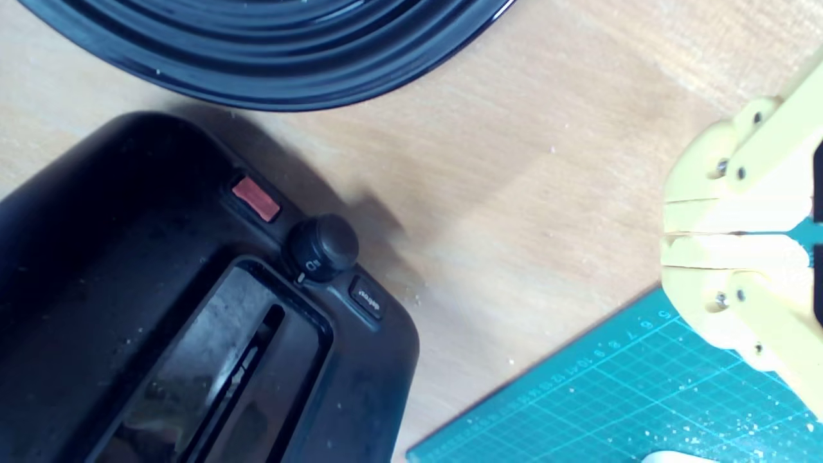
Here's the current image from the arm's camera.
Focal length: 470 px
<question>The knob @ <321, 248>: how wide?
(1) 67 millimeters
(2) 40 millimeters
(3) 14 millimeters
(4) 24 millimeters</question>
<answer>(2) 40 millimeters</answer>
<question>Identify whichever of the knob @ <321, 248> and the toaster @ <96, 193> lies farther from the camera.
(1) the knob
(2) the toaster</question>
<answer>(1) the knob</answer>
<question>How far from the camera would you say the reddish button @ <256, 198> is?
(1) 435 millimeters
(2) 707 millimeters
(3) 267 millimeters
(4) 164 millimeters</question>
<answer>(3) 267 millimeters</answer>
